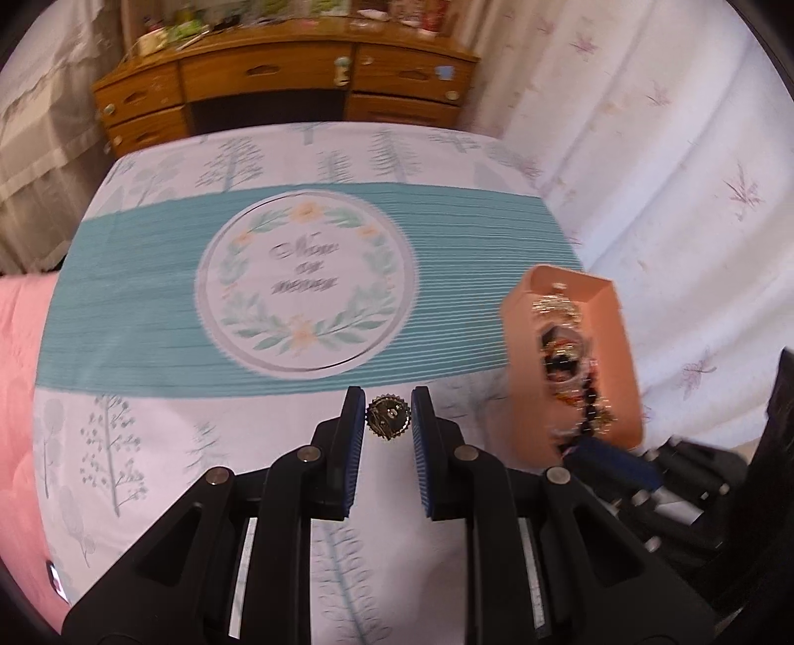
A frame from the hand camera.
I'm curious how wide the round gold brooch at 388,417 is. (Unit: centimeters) 1.9 centimeters
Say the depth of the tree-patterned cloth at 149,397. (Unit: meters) 0.183 meters
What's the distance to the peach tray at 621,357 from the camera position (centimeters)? 24.1 centimeters
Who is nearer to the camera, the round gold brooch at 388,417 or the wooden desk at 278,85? The round gold brooch
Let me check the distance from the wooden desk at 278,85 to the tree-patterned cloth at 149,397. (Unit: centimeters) 83.5 centimeters
